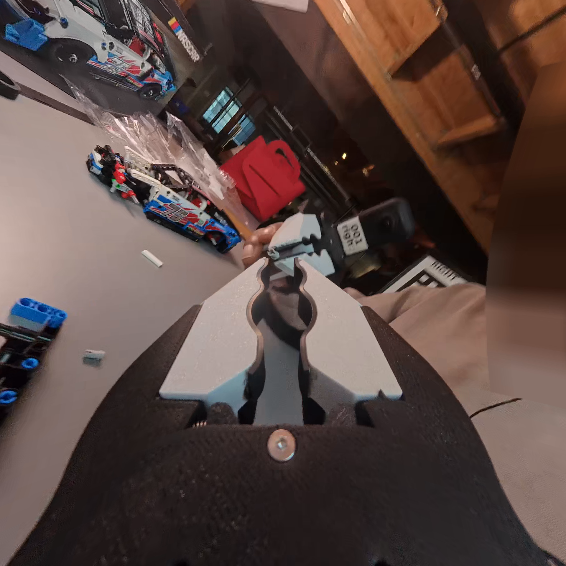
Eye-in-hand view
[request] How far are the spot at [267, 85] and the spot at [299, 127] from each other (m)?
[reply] 0.888 m.
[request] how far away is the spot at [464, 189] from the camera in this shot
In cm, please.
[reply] 386.4 cm.
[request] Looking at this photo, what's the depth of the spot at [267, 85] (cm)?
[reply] 438.9 cm.
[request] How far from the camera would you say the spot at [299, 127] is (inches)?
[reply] 187.2 in.
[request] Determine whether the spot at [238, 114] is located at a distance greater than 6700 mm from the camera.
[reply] No.
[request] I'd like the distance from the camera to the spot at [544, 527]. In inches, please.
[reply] 6.2 in.
